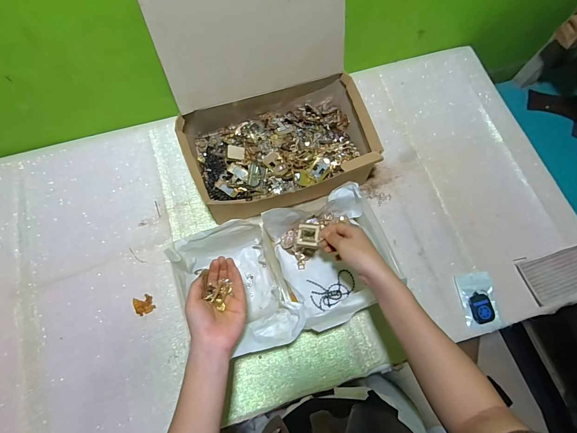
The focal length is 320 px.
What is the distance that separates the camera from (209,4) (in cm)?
47.6

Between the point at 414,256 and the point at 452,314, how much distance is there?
118 millimetres

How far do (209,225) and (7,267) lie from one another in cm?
36.6

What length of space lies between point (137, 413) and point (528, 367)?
124.3cm

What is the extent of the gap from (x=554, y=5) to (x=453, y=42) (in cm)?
24.4

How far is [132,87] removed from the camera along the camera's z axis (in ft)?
1.912

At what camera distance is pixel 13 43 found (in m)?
0.465

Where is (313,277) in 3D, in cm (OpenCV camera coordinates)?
(4.6, 11.2, 58.7)

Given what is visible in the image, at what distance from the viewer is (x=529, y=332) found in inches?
40.09

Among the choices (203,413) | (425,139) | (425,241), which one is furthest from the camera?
(425,139)

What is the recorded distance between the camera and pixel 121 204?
0.625m

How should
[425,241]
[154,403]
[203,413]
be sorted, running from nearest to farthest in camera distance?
[203,413] < [154,403] < [425,241]

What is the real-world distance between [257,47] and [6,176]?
1.797ft

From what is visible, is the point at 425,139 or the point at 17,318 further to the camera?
the point at 425,139

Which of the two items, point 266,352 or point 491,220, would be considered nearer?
point 266,352

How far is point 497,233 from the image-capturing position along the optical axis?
2.034ft

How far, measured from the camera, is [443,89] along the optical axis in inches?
28.72

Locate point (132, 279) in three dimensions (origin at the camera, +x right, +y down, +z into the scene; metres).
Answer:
(-0.284, 0.114, 0.578)

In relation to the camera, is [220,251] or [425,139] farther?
[425,139]

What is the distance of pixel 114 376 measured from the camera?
1.740 feet

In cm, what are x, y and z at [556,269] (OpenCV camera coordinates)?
(49.2, 9.7, 58.6)

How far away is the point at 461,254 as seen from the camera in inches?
24.19

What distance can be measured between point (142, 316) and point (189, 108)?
0.374 metres
